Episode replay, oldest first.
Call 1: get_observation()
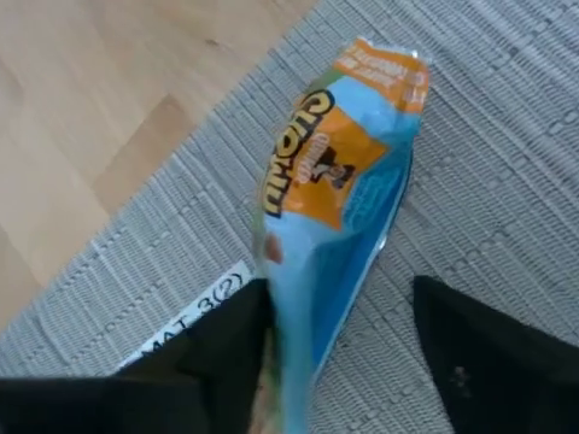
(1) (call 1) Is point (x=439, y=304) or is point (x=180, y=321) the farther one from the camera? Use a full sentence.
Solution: Comparing point (x=180, y=321) and point (x=439, y=304), the more distant object is point (x=180, y=321).
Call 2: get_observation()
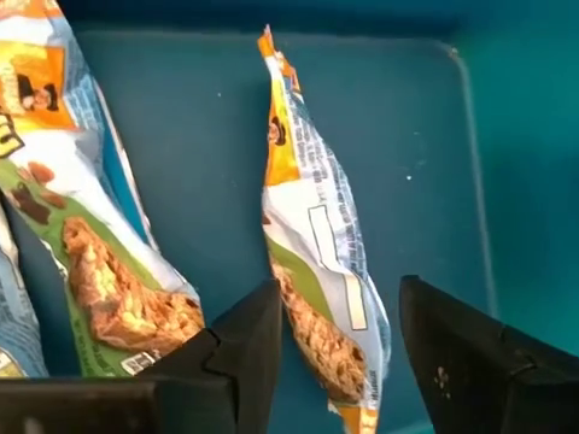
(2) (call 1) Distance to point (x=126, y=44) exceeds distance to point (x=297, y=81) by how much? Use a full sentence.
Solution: With point (x=297, y=81) set to zero depth, point (x=126, y=44) sits at 2.5 centimetres.
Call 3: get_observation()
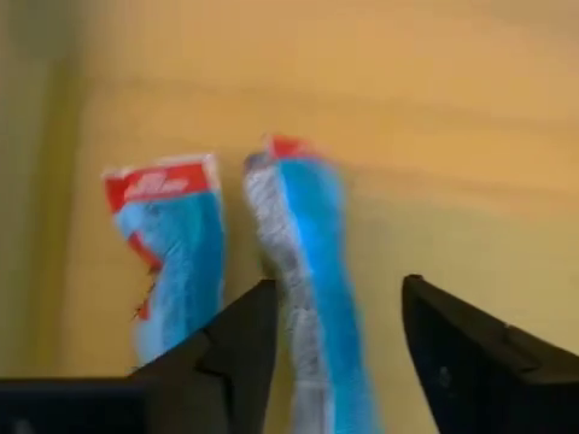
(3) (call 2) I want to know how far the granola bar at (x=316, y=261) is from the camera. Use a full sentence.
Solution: The distance from the camera to the granola bar at (x=316, y=261) is 12.2 centimetres.
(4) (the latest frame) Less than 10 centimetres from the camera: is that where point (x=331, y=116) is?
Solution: no
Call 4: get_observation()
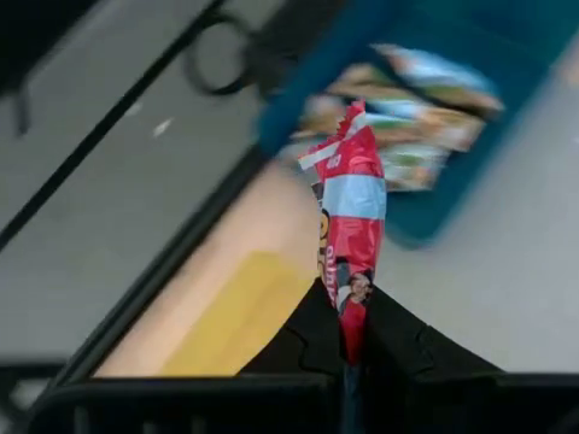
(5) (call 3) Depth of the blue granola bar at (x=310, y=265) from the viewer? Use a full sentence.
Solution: The camera's distance to the blue granola bar at (x=310, y=265) comes out to 11.0 centimetres.
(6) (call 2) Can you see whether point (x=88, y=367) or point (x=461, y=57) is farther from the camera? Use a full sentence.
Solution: Of the pair point (x=88, y=367) and point (x=461, y=57), the one farther out is point (x=461, y=57).
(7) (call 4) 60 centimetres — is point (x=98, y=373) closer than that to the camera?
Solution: yes
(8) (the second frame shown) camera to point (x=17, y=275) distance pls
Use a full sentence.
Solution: The estimated depth of point (x=17, y=275) from the camera is 11.7 centimetres.
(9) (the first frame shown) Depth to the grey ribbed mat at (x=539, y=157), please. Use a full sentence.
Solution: The camera is separated from the grey ribbed mat at (x=539, y=157) by 9.7 centimetres.
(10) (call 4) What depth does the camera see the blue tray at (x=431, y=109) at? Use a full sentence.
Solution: The blue tray at (x=431, y=109) lies at roughly 35.8 centimetres from the camera.
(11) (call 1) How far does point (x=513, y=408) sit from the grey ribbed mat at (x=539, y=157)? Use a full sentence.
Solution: The vector from the grey ribbed mat at (x=539, y=157) to point (x=513, y=408) has a length of 6.4 centimetres.
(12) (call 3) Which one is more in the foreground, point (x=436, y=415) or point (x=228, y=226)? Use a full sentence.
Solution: Of point (x=436, y=415) and point (x=228, y=226), the one in front from the camera's view is point (x=436, y=415).
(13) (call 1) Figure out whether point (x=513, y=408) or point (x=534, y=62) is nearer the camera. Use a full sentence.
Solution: Between point (x=534, y=62) and point (x=513, y=408), the lens is nearest to point (x=513, y=408).
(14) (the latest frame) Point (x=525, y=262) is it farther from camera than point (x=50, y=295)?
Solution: no
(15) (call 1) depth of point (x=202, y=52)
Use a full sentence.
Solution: The distance from the camera to point (x=202, y=52) is 13.4 centimetres.
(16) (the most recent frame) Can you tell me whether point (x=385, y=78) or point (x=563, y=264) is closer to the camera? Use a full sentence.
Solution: Of point (x=385, y=78) and point (x=563, y=264), nearest the camera position is point (x=563, y=264).
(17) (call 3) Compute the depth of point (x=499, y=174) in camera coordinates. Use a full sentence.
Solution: The picture puts point (x=499, y=174) at a depth of 16.0 centimetres.
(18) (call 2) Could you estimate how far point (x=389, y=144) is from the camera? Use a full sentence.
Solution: In camera coordinates, point (x=389, y=144) has a depth of 16.5 centimetres.
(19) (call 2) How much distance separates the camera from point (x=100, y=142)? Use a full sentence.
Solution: Point (x=100, y=142) lies at roughly 12.1 centimetres from the camera.
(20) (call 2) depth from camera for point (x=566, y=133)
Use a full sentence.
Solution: In camera coordinates, point (x=566, y=133) has a depth of 14.0 centimetres.
